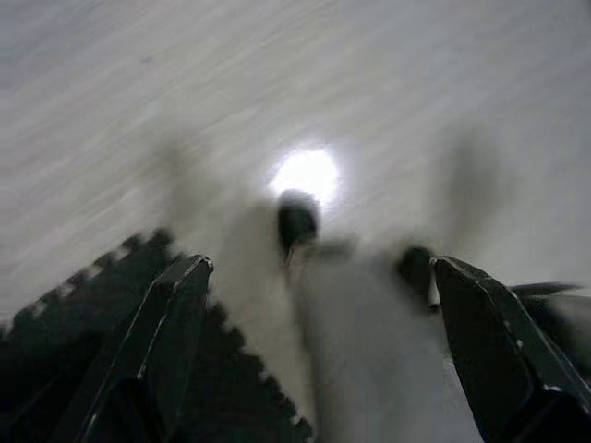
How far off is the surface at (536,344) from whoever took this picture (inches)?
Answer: about 2.8 inches
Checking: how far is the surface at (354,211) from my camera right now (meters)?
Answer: about 0.653 meters
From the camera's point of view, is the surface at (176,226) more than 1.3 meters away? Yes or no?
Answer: no
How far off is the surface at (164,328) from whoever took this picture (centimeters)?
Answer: about 7.5 centimeters
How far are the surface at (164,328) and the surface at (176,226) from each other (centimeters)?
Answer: about 59.0 centimeters
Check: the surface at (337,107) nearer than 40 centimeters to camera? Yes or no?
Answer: no
